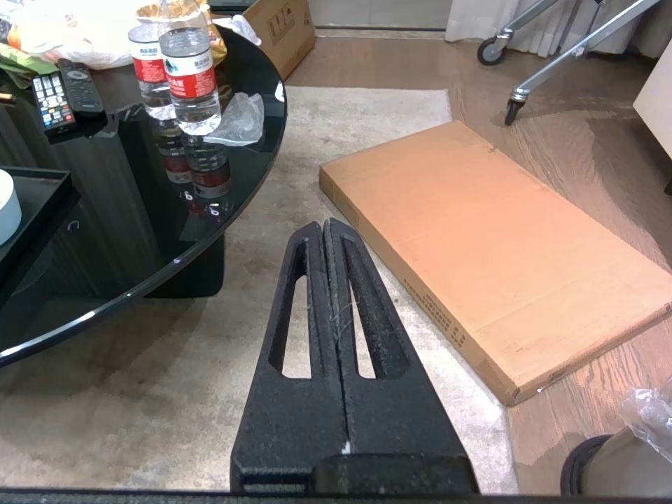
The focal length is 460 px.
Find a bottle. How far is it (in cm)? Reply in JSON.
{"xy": [184, 39], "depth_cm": 57.3}
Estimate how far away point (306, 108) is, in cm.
153.5
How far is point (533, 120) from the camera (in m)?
1.480
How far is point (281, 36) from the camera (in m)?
1.541
